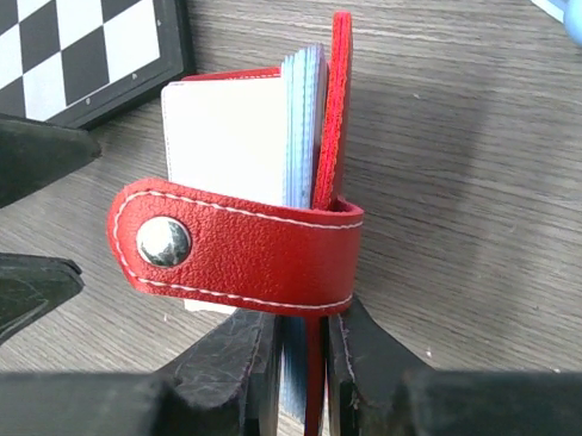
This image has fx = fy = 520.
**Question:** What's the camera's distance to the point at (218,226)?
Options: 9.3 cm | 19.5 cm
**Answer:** 9.3 cm

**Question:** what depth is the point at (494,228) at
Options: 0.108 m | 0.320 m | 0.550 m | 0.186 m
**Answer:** 0.186 m

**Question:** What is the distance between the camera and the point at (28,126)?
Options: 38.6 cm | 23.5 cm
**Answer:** 23.5 cm

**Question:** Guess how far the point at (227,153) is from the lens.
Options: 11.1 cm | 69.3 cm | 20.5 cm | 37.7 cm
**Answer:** 20.5 cm

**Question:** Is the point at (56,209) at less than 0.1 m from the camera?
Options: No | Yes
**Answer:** No

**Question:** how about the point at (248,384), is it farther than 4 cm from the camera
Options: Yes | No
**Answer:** Yes

